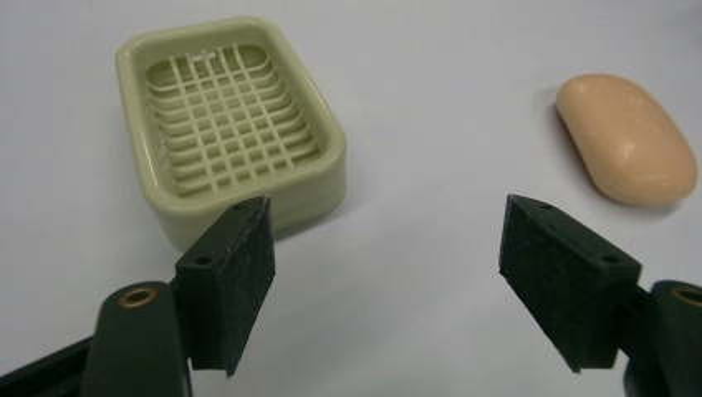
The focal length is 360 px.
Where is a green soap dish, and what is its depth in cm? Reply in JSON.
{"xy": [237, 136], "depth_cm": 17.0}
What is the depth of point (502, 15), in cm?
28.4
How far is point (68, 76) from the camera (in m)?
0.210
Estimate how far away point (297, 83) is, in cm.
17.6
